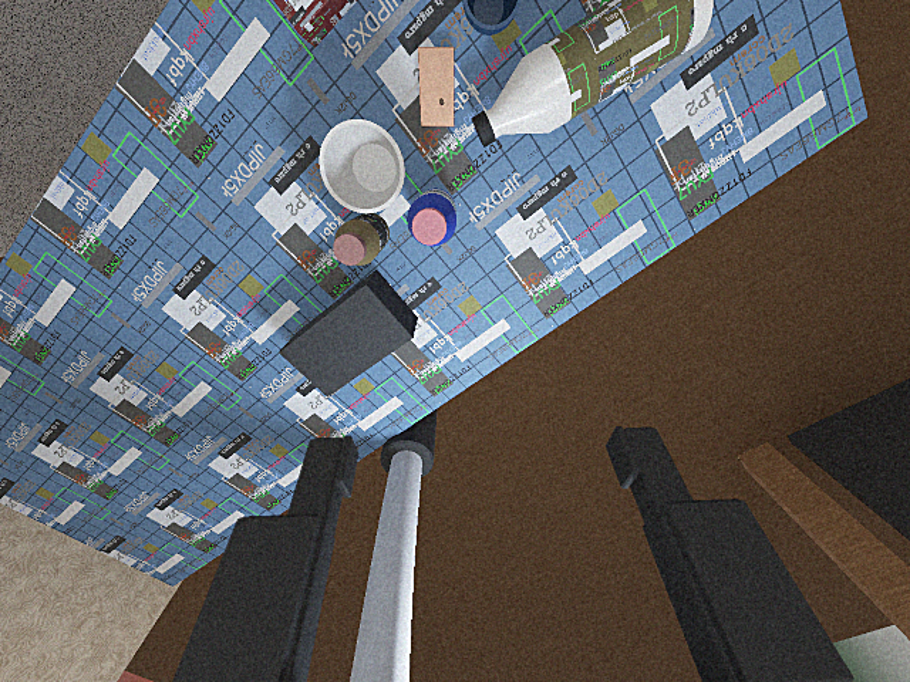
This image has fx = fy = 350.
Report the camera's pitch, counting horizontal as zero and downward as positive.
63 degrees
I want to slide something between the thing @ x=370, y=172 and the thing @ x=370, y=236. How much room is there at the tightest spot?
0.3 inches
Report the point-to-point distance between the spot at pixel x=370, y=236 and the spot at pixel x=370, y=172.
3.8 inches
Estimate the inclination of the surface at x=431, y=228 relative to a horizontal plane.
0 degrees
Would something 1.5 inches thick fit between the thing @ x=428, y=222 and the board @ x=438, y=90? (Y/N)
Y
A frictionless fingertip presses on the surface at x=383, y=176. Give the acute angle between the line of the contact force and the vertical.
0 degrees
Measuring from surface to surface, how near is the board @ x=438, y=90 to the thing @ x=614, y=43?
0.9 inches
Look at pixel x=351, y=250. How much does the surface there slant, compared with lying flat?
0 degrees
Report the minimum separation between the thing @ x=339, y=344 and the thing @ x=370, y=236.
0.9 inches
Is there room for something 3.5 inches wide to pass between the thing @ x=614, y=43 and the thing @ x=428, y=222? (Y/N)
N
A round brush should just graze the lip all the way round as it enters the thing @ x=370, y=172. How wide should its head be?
3.0 inches
